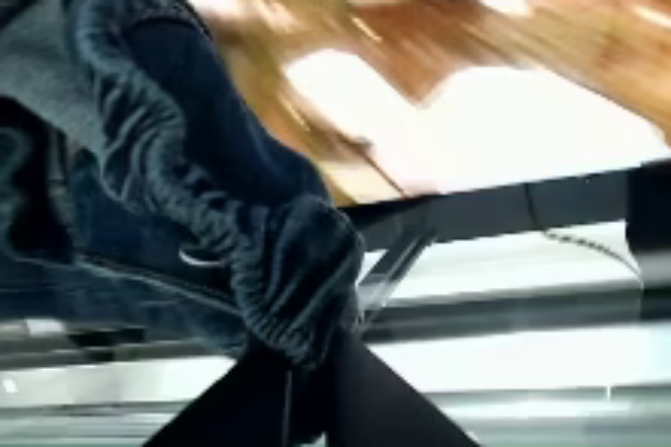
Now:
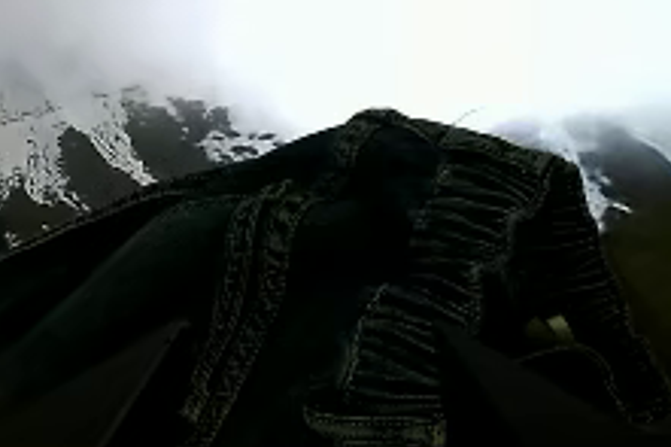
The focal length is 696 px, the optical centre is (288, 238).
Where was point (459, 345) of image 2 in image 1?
on the gripper
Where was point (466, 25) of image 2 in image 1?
out of view
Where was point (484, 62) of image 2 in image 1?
out of view
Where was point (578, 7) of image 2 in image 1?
out of view
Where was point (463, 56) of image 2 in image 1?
out of view
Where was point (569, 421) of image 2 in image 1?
on the gripper
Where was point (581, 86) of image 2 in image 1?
out of view
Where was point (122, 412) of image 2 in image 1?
on the gripper
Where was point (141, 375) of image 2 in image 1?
on the gripper
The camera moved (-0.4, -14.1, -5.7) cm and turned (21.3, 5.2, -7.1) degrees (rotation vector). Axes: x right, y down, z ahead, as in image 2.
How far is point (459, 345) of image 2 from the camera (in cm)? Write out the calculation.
Same point in image 1: it moves with the camera, so can't triangulate
Estimated depth ≈ 17.5 cm
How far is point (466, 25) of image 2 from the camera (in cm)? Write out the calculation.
Same point in image 1: out of view, so can't triangulate
Estimated depth ≈ 34.7 cm
